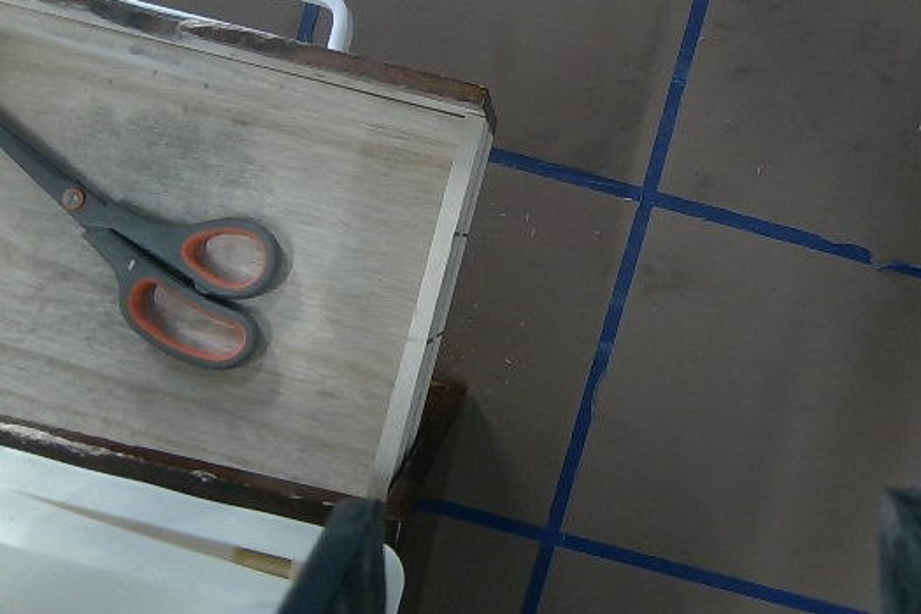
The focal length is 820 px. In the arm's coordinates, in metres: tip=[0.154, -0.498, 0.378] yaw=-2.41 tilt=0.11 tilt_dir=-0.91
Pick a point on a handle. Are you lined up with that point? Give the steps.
Handle: at (204, 332)
Where the gripper would land: (584, 309)
Offset right in the image ≈ -0.197 m
Offset up in the image ≈ 0.006 m (as if seen from straight overhead; perspective puts the point's pixel below the landing spot)
Image right, in the arm's axes = (cos(yaw), sin(yaw)) = (cos(-2.41), sin(-2.41)) = (-0.744, -0.668)
Image up, in the arm's axes = (-sin(yaw), cos(yaw)) = (0.668, -0.744)
Move = offset right * image right + offset up * image up = -0.197 * (-0.744, -0.668) + 0.006 * (0.668, -0.744) = (0.151, 0.127) m
Goal = tip + move = (0.154, -0.498) + (0.151, 0.127) = (0.305, -0.371) m
Length of the move = sqrt(0.151^2 + 0.127^2) = 0.197 m
Lined up (within 0.02 m)? 0.197 >= 0.02, so no
